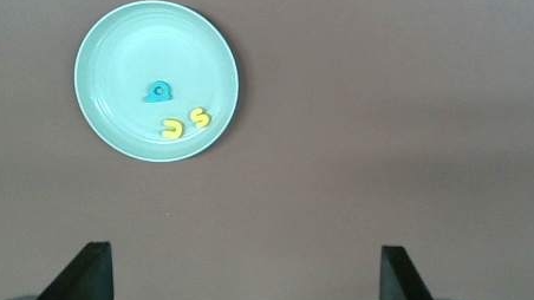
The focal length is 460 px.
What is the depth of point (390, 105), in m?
0.584
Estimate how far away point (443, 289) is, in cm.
63.4
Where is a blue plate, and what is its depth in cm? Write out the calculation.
Pixel: (155, 45)
Endpoints: (75, 80), (238, 80)
Apparent size = 238 - 75 = 163 px
Physical size ~ 19.8 cm
Distance = focal length * physical size / apparent size = 460 * 19.8 / 163 = 55.9 cm
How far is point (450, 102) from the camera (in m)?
0.583
